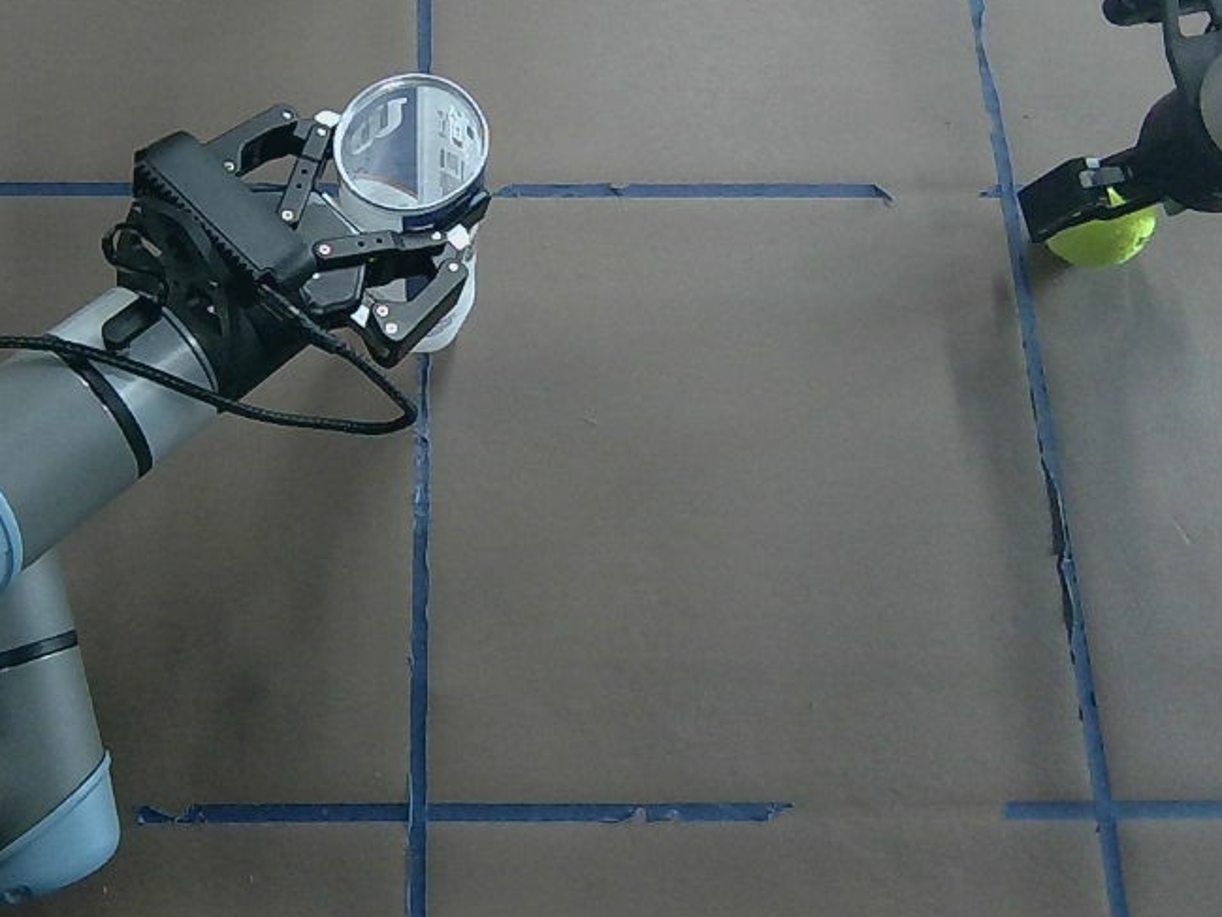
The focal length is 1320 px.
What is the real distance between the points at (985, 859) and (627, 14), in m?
0.594
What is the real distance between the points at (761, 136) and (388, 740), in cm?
47.4
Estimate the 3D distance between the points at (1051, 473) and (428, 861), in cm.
45.2
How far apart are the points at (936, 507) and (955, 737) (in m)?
0.139
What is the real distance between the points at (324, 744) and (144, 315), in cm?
32.4
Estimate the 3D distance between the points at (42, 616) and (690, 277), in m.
0.472
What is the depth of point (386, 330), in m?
0.621
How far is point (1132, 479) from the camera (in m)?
0.828
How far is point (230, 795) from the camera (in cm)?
75.9
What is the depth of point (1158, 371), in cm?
85.3
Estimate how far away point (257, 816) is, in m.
0.756
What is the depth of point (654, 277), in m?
0.875
